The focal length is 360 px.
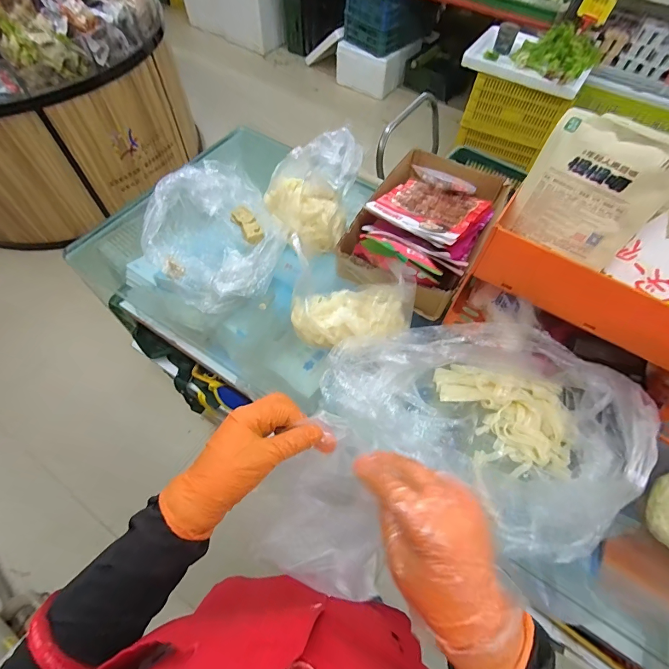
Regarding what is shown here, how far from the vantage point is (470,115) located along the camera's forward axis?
208.9 centimetres

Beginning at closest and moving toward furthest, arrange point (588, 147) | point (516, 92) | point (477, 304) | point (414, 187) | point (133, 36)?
point (588, 147) → point (477, 304) → point (414, 187) → point (133, 36) → point (516, 92)

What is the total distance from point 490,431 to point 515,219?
30.9cm

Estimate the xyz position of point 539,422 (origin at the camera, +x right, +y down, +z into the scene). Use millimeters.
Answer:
(307, 131, 545)

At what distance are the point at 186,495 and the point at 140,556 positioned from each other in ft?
0.200

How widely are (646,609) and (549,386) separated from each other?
1.247 feet

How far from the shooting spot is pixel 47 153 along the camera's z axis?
162.3 centimetres

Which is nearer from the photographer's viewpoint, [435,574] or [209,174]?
[435,574]

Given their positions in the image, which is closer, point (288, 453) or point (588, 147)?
point (288, 453)

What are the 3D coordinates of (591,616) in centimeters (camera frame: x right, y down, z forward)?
(35.1, 38.6, 49.8)

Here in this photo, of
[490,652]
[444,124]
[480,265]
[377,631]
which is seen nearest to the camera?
[490,652]

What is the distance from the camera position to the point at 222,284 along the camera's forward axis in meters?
0.607

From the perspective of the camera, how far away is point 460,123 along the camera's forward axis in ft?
7.063

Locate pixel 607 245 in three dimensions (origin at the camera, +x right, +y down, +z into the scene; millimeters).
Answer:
(333, -109, 444)

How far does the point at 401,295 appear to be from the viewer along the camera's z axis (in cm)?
60.4

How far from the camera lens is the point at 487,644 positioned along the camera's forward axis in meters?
0.247

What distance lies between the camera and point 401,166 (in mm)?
790

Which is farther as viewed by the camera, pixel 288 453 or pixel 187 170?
pixel 187 170

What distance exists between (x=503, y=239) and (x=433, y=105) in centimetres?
112.2

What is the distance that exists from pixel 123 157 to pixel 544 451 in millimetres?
2037

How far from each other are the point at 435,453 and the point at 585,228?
338 millimetres

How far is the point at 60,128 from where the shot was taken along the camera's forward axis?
1.529m

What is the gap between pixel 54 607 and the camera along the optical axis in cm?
31.8
